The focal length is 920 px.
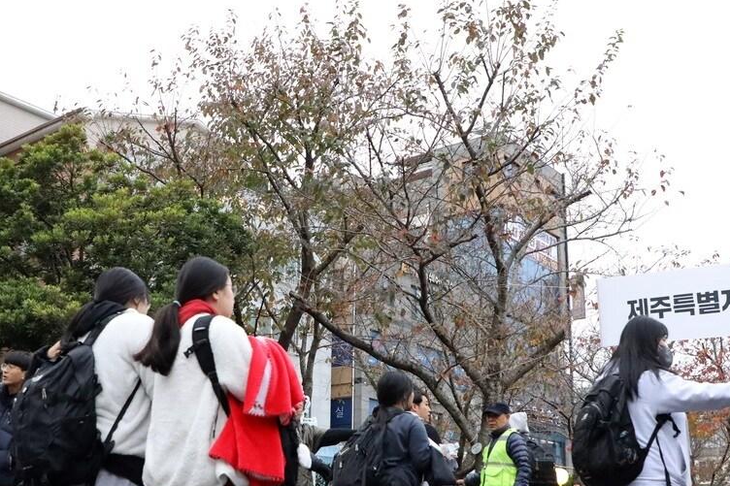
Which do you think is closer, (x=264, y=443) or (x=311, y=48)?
(x=264, y=443)

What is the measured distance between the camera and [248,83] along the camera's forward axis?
16.1m

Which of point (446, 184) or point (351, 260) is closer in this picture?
point (446, 184)

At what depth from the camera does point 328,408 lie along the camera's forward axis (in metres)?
38.1

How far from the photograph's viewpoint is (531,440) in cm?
944

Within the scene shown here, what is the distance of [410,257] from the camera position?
45.7 ft

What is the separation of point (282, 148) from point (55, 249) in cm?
412

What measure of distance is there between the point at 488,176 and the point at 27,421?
10.1 metres

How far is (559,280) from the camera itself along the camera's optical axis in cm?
1767

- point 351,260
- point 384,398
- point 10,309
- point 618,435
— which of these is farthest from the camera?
point 351,260

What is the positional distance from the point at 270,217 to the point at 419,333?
417cm

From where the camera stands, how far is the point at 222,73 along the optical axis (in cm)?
1653

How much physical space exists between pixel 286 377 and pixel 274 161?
11612 mm

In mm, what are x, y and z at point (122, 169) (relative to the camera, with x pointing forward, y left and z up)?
(16680, 4429, 1349)

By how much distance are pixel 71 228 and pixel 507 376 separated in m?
7.38

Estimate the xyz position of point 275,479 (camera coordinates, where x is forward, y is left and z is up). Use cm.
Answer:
(347, 35, -91)

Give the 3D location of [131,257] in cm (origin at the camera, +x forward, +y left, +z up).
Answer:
(1443, 372, -23)

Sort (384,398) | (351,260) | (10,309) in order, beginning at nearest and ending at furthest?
(384,398), (10,309), (351,260)

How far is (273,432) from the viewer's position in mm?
3584

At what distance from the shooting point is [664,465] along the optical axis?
4760 mm

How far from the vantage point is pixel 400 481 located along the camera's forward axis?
6463mm

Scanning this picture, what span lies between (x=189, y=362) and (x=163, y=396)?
0.59 feet
